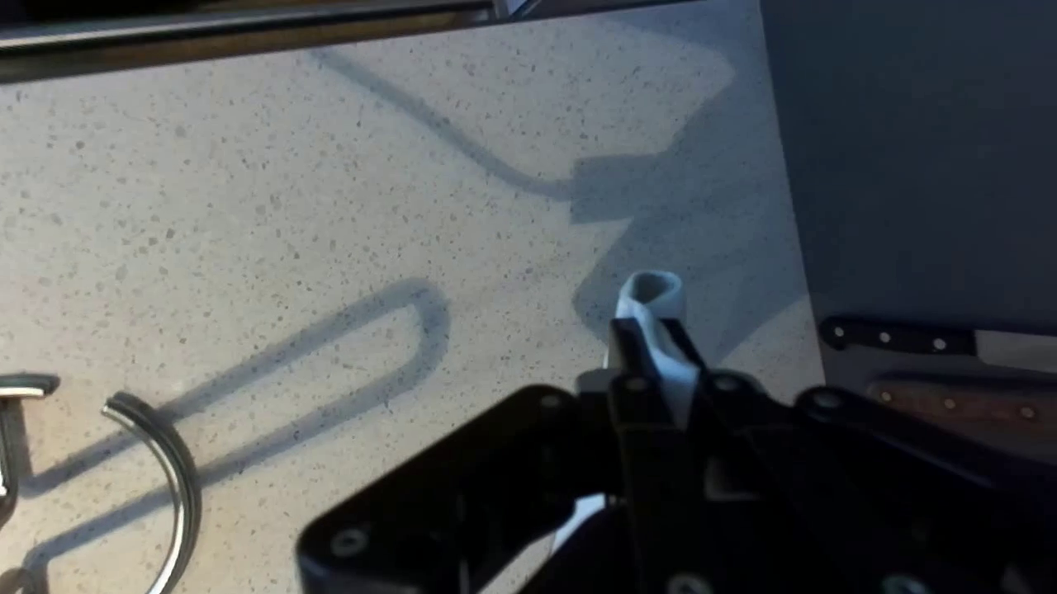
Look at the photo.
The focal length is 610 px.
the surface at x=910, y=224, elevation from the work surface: 89 millimeters
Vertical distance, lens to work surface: 343 millimeters
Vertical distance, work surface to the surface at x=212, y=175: 0 millimeters
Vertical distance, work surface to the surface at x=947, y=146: 118 millimeters
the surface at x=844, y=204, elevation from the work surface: 44 millimeters
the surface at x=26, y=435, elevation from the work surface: 0 millimeters
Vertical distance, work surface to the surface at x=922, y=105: 107 millimeters
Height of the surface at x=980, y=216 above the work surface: 132 millimeters
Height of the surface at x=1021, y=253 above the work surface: 151 millimeters
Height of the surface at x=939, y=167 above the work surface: 112 millimeters
